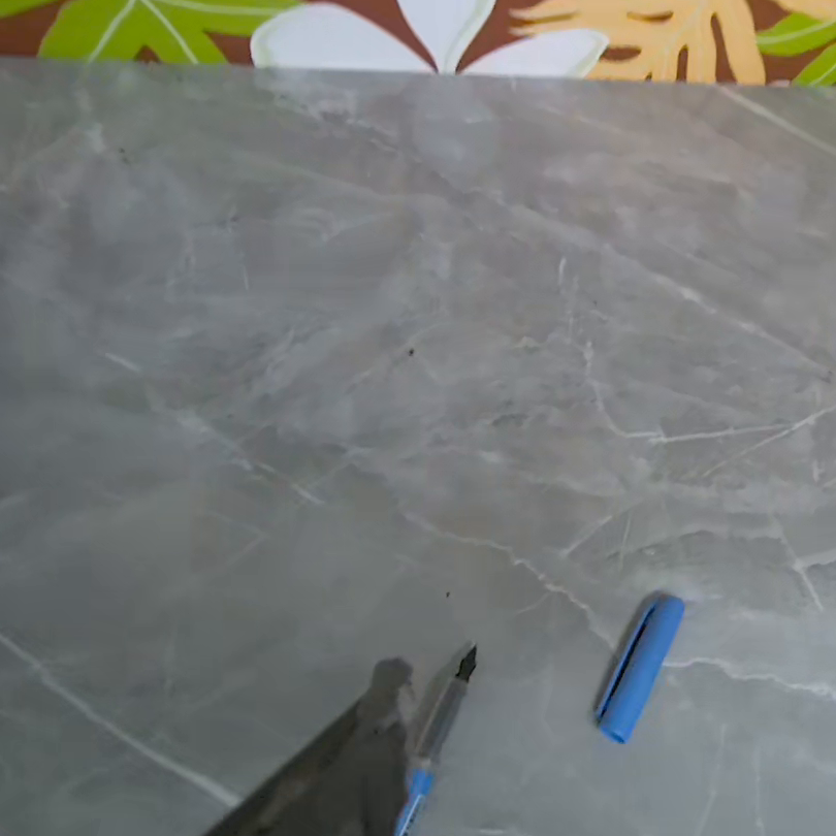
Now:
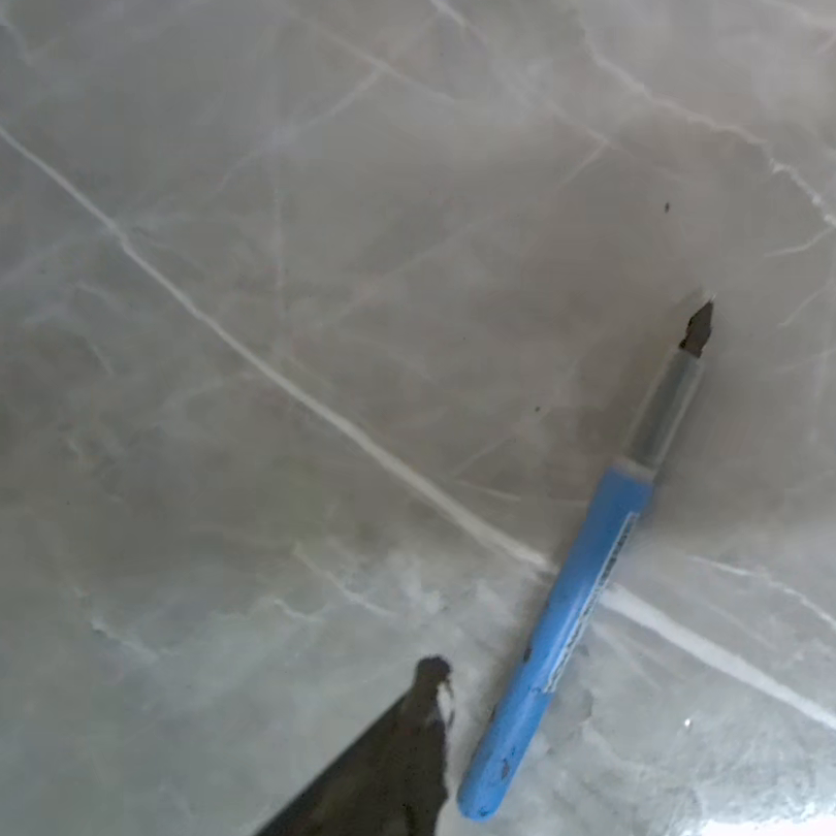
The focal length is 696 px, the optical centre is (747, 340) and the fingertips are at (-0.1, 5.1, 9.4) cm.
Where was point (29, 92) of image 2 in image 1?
out of view
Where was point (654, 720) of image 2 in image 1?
out of view
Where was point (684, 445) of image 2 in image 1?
[457, 746]
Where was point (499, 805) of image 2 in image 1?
out of view
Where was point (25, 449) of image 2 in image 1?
out of view
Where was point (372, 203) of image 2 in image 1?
[245, 620]
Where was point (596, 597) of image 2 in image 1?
out of view
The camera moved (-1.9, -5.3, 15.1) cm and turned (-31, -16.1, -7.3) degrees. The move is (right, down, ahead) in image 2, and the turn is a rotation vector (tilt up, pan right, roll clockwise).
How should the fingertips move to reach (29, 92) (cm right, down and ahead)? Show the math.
In image 1: out of view, so can't triangulate
Estimated depth: about 17.3 cm
Right of the camera: about -17.9 cm
Down from the camera: about -5.8 cm
Offset = (right, down, depth) - fingertips = (-17.9, -5.8, 17.3) - (-0.1, 5.1, 9.4) = (-17.8, -10.9, 7.9) cm
If I closed now, would that point be between the fingertips? no
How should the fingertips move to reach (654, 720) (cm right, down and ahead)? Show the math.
In image 1: out of view, so can't triangulate
Estimated depth: about 16.9 cm
Right of the camera: about -2.3 cm
Down from the camera: about 8.6 cm
Offset = (right, down, depth) - fingertips = (-2.3, 8.6, 16.9) - (-0.1, 5.1, 9.4) = (-2.2, 3.5, 7.5) cm
If I closed now, would that point be between the fingertips? no
